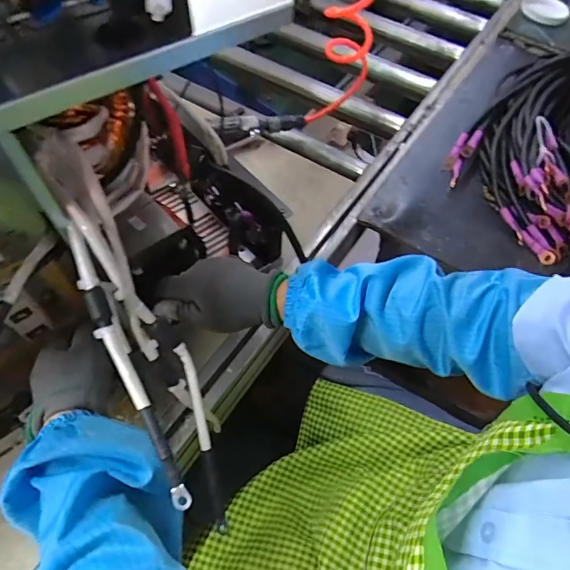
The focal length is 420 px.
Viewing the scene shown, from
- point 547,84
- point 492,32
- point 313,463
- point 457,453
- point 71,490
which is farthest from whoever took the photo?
point 492,32

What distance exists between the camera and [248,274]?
1.515 ft

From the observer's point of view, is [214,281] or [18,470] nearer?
[18,470]

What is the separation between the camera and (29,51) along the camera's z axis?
276 mm

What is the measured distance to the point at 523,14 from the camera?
881 millimetres

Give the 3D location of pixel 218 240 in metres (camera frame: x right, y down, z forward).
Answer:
(-0.091, -0.061, 0.597)

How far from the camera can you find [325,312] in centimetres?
38.7

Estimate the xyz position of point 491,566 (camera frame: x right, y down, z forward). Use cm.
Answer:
(11.9, 16.2, 22.9)

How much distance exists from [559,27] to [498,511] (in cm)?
102.2

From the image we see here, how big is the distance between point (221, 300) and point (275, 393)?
27.97 inches

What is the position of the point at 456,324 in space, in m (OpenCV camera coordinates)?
(0.153, 0.035, 0.369)

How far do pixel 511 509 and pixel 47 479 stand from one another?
306 millimetres

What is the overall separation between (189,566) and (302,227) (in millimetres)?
481

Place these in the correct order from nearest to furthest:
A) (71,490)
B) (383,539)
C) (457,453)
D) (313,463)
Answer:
1. (71,490)
2. (383,539)
3. (457,453)
4. (313,463)

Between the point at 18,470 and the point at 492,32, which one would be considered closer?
the point at 18,470

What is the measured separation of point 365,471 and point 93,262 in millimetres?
455

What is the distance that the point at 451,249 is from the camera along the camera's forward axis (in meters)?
0.606

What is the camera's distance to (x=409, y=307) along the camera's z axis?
0.391 meters

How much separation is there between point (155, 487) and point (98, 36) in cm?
30.4

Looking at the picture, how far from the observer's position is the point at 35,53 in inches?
11.03

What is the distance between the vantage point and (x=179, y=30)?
27.4 centimetres

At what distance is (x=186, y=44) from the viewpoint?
274 millimetres

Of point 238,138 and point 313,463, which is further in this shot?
point 238,138
